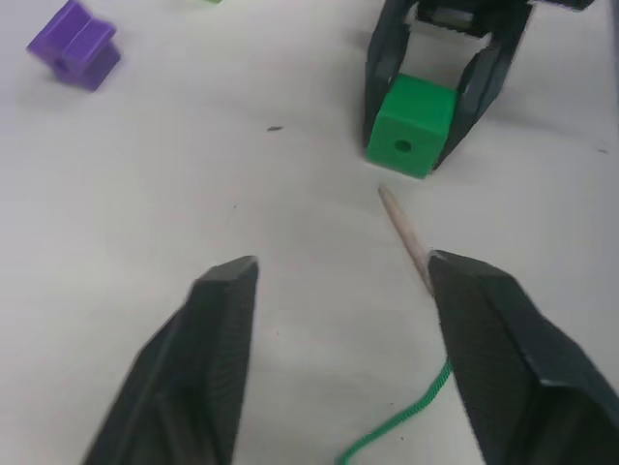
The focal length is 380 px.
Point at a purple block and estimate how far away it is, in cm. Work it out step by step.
Location: (73, 44)
Opposite edges: (55, 74), (102, 21)
Apparent size = √((102 - 55)² + (74 - 21)²) = 71 px
Actual size ≈ 3.6 cm
Depth = focal length · actual size / apparent size = 380 · 3.6 / 71 = 19.3 cm
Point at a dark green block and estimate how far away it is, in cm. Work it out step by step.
Location: (413, 120)
Opposite edges: (397, 170), (426, 81)
Apparent size = √((426 - 397)² + (170 - 81)²) = 94 px
Actual size ≈ 3.9 cm
Depth = focal length · actual size / apparent size = 380 · 3.9 / 94 = 15.8 cm
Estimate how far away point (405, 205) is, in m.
0.17
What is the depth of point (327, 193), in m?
0.17
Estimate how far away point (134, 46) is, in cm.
22.1
